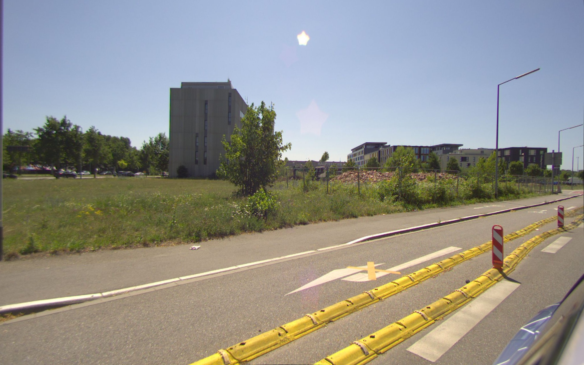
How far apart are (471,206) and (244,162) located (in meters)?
12.5

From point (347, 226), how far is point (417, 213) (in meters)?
5.04

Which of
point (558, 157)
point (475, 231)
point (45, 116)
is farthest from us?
point (45, 116)

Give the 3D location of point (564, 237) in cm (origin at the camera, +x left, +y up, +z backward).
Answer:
(-744, -150, -814)

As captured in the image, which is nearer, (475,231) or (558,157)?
(475,231)

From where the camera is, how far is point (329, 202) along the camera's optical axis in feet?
38.1

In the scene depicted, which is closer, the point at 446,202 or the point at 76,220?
the point at 76,220

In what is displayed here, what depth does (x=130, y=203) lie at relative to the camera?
35.4ft

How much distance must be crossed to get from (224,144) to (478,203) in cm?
1541

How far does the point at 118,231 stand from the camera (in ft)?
21.3

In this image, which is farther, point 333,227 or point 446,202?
point 446,202

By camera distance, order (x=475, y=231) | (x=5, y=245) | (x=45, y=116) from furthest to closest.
(x=45, y=116) > (x=475, y=231) > (x=5, y=245)

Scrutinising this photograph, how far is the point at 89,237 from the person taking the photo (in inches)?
250

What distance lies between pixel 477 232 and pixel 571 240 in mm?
2028

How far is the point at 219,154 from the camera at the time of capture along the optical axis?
53.4 ft

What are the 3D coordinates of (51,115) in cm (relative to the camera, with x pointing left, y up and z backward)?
(4099, 1059, -5227)

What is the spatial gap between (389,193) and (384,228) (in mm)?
6640

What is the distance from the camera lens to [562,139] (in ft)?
134

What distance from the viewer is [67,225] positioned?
6.95m

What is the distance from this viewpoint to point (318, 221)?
969cm

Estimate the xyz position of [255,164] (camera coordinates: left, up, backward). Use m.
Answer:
(1.76, 0.75, -16.31)

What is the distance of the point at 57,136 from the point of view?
52.0m

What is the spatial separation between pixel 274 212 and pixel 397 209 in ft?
20.8
